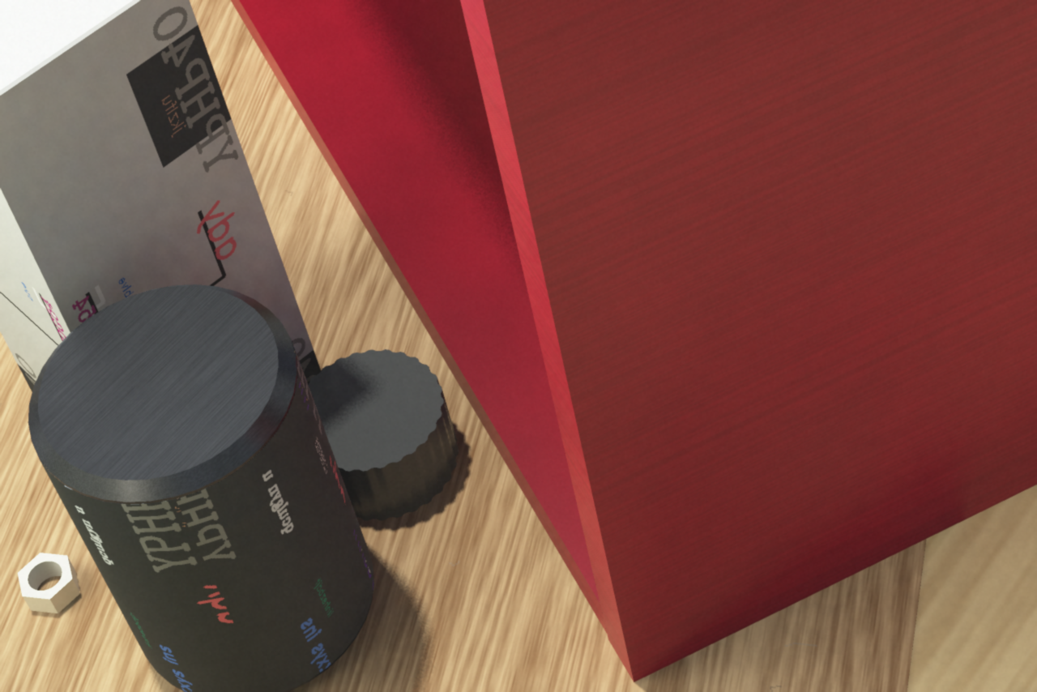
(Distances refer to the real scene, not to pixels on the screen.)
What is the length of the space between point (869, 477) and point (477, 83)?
0.24 metres

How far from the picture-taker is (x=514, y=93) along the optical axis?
0.46 metres

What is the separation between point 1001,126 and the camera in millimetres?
535

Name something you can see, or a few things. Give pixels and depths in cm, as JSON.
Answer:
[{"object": "nut", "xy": [43, 572], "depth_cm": 69.0}]

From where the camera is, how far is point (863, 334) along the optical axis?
569mm

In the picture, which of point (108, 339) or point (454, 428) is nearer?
point (108, 339)

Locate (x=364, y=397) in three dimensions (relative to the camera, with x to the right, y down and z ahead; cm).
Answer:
(-4.8, 1.6, 68.6)

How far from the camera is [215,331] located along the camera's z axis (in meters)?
0.60

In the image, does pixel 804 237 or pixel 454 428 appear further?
pixel 454 428

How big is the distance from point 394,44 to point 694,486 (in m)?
0.28

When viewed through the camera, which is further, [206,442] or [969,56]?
[206,442]

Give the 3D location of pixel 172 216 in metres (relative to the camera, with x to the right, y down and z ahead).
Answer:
(-0.099, -0.037, 0.632)

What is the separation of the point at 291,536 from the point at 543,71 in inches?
7.69

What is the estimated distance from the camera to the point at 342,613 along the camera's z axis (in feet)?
2.11

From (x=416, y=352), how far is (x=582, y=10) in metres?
0.29

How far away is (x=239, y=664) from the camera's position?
63.2 centimetres

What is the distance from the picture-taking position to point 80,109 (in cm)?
58.7

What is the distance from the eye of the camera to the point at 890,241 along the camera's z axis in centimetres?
54.7
